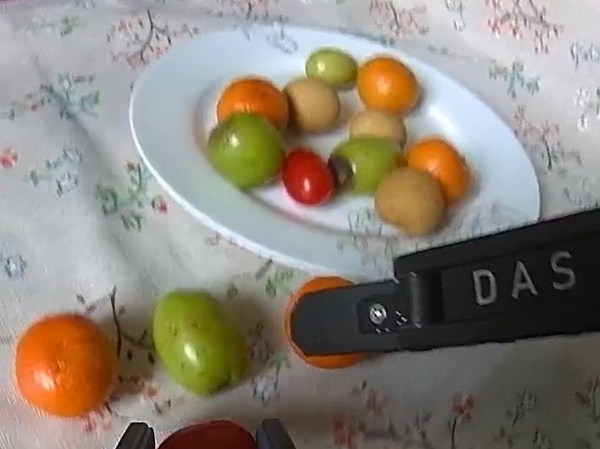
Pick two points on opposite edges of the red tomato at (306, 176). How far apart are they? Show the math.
Physical size ≈ 2.5 cm
Endpoints: (293, 150), (320, 203)
Apparent size = √((320 − 293)² + (203 − 150)²) = 59 px
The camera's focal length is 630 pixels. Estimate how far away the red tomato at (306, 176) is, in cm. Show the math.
Depth = focal length × physical size ÷ apparent size = 630 × 2.5 ÷ 59 = 26.7 cm
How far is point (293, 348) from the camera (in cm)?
21.7
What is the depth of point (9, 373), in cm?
19.8
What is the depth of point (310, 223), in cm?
25.2
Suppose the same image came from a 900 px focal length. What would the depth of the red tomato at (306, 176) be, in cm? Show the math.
Depth = focal length × physical size ÷ apparent size = 900 × 2.5 ÷ 59 = 38.1 cm
